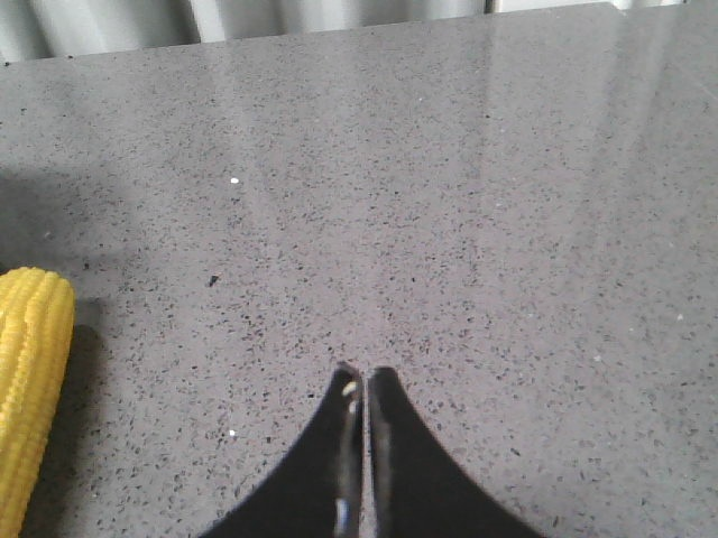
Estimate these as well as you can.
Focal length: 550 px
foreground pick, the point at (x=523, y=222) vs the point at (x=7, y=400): point at (x=7, y=400)
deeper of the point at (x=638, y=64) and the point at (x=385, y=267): point at (x=638, y=64)
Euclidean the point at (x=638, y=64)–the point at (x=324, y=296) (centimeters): 35.0
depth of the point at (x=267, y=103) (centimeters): 45.1
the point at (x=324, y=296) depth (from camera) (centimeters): 28.8
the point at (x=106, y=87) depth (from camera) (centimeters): 49.1
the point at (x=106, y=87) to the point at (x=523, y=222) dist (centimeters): 38.6
